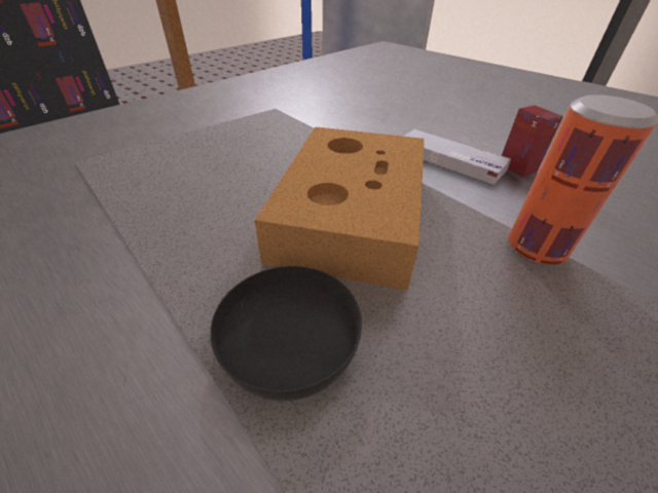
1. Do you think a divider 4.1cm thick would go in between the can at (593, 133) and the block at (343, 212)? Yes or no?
Yes.
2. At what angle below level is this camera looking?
About 42 deg.
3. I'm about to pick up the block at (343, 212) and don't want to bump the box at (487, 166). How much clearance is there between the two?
About 4.7cm.
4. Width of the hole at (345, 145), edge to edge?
About 3.9cm.
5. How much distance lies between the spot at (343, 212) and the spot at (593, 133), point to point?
About 18.1cm.
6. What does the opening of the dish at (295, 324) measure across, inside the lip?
About 10.2cm.
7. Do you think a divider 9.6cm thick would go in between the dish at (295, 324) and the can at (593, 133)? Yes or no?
Yes.
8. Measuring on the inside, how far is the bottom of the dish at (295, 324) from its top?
About 1.5cm.
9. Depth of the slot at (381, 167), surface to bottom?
About 0.8cm.
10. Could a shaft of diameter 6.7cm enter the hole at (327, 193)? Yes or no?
No.
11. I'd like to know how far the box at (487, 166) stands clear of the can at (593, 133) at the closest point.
About 9.1cm.
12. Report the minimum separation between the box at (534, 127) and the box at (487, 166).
About 0.6cm.
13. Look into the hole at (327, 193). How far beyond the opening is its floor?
About 1.2cm.
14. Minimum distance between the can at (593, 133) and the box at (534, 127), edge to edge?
About 11.8cm.
